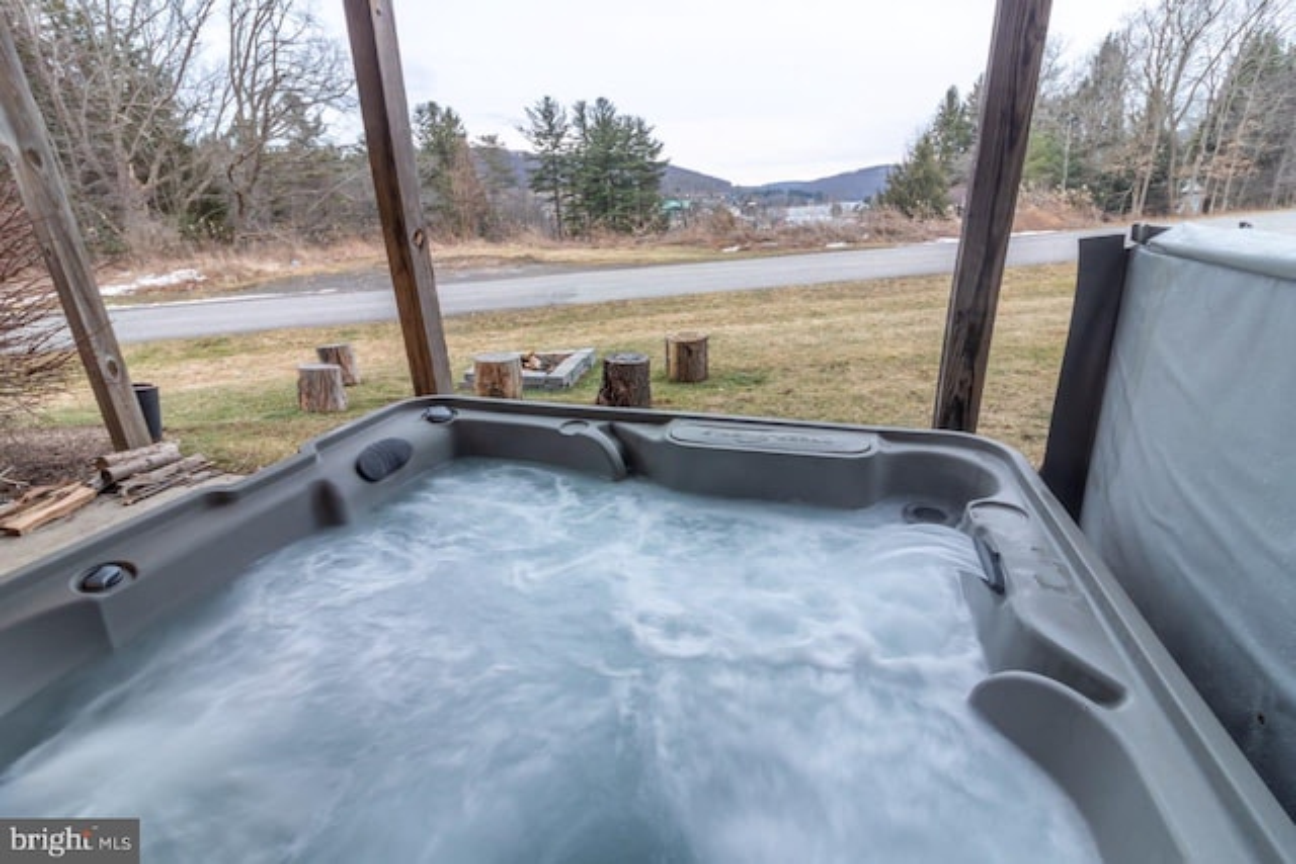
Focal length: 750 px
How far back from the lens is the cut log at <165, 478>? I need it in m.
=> roughly 2.82 m
